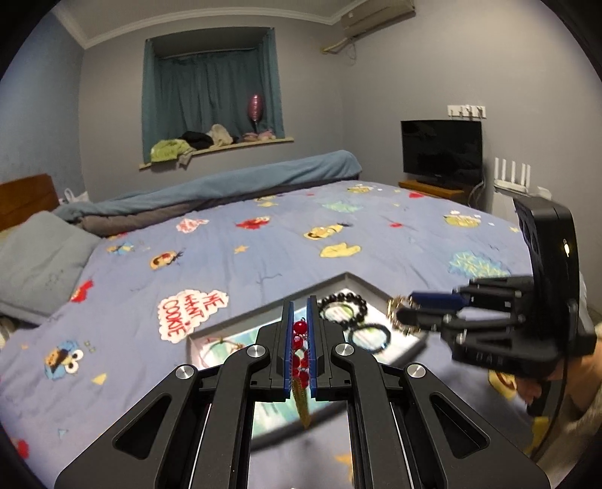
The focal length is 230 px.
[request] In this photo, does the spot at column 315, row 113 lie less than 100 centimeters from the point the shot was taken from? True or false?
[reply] false
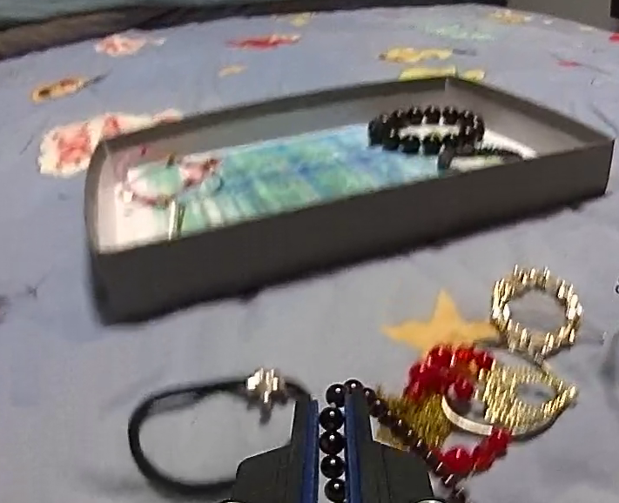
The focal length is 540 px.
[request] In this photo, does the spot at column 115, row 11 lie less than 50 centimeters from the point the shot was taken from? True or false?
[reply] false
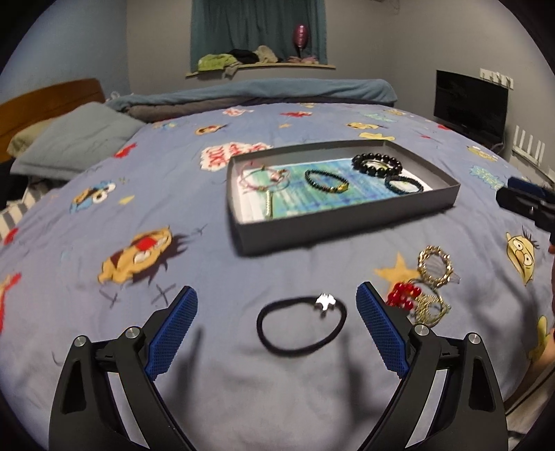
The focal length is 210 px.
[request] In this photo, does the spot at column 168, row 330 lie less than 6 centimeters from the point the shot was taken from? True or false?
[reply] false
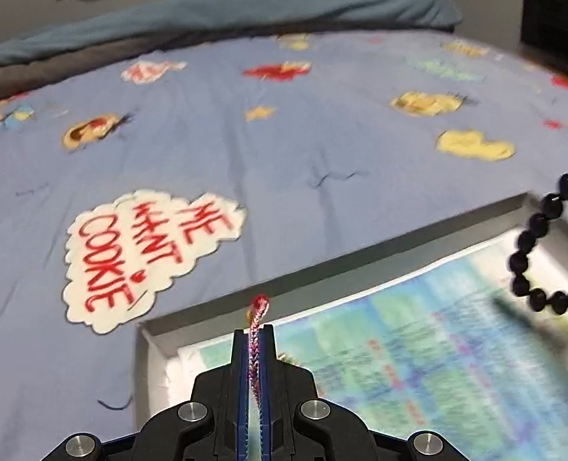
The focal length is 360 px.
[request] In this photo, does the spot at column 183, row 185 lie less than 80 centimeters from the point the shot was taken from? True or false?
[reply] true
